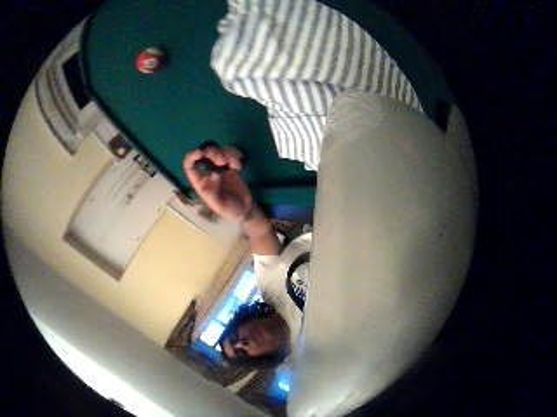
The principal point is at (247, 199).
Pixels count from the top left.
The range from the camera to pixel <208, 280> is 2.3 m.
Pixel <141, 228> sits 2.2 m from the camera.
The straight-line distance between pixel <208, 280> and pixel <141, 174> is 2.5 m.
